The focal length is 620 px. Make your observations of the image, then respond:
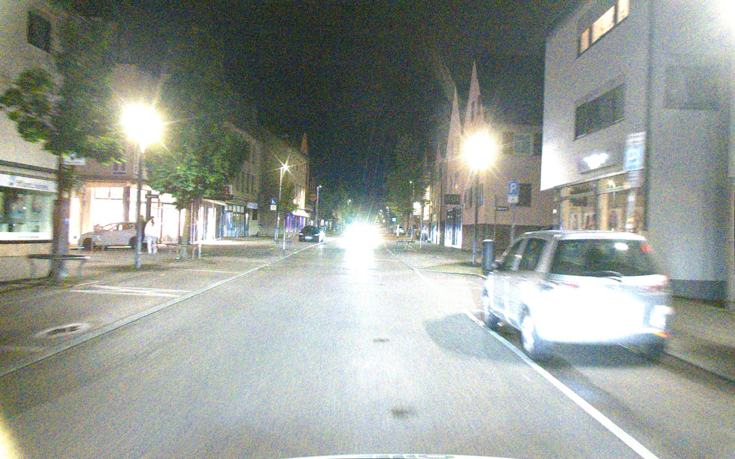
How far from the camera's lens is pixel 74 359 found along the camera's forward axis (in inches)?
275

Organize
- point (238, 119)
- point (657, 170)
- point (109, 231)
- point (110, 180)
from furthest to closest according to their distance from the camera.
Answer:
point (238, 119), point (110, 180), point (109, 231), point (657, 170)

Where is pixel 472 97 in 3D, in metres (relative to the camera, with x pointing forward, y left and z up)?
(42.36, -6.81, 8.38)

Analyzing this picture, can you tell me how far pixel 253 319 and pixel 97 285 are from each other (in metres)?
6.18

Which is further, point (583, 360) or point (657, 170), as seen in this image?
point (657, 170)

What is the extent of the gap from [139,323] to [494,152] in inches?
1168

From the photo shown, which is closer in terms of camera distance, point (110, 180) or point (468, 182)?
point (110, 180)

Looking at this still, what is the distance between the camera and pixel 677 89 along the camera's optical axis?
19.9m

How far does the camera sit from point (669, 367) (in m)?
7.15

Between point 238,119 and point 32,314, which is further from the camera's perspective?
point 238,119

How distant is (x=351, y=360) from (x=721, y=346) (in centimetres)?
506

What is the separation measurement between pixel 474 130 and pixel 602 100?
21.2 meters

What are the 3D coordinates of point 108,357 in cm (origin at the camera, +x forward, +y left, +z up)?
(713, 306, -145)

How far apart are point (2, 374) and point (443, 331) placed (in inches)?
229

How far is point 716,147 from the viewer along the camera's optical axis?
632 inches

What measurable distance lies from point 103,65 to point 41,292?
5.45m

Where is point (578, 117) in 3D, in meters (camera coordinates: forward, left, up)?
(21.94, -7.26, 3.66)

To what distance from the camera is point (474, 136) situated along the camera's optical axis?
4119cm

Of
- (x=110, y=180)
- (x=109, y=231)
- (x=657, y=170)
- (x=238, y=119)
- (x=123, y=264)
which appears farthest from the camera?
(x=238, y=119)

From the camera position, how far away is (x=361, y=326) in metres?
9.83

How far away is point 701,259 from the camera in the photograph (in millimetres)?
16031

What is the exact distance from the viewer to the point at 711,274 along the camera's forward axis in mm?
16033

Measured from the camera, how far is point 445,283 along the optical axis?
1803cm
